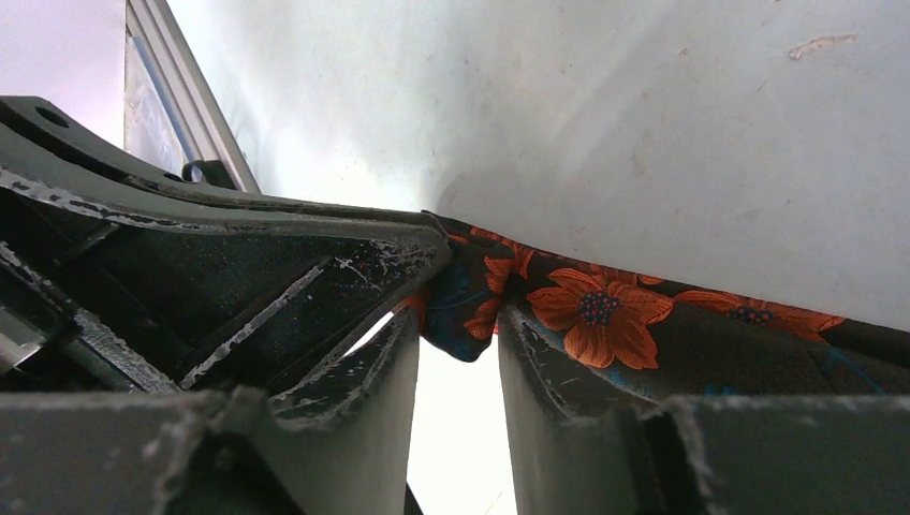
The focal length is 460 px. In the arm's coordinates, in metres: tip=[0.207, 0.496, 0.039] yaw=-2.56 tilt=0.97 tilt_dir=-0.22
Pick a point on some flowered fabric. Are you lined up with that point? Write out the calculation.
Flowered fabric: at (627, 321)
Going straight down, the gripper lands at: (456, 313)
Error right in the image ≈ 0.050 m
Error up in the image ≈ 0.007 m
Image right, in the arm's axes = (cos(yaw), sin(yaw)) = (cos(-2.56), sin(-2.56)) = (-0.836, -0.549)
Image up, in the arm's axes = (-sin(yaw), cos(yaw)) = (0.549, -0.836)
Move = error right × image right + error up × image up = 0.050 × (-0.836, -0.549) + 0.007 × (0.549, -0.836) = (-0.038, -0.033) m
New position = tip + move = (0.207, 0.496) + (-0.038, -0.033) = (0.169, 0.463) m
Length of the move = √((-0.038)² + (-0.033)²) = 0.050 m
Lined up (within 0.02 m)? 0.050 ≥ 0.02, so no
